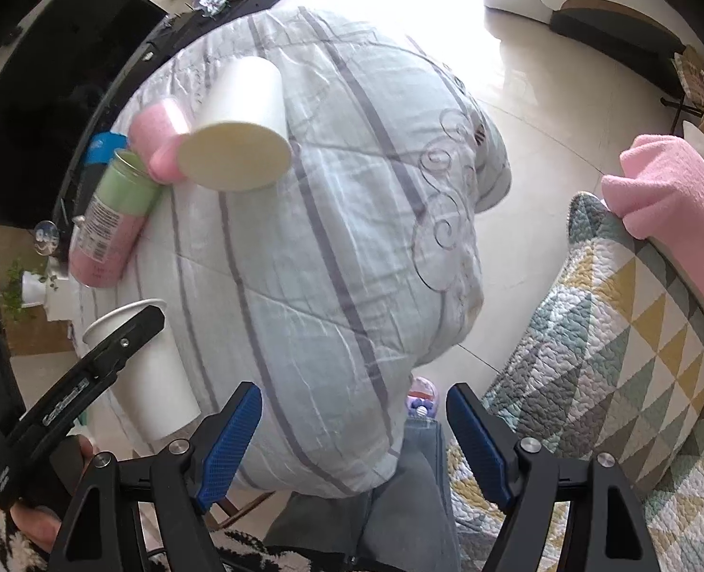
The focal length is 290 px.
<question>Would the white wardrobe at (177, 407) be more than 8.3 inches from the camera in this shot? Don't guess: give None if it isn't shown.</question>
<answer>None</answer>
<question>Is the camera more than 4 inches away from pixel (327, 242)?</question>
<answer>Yes</answer>
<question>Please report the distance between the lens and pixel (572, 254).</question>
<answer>20.6 inches</answer>
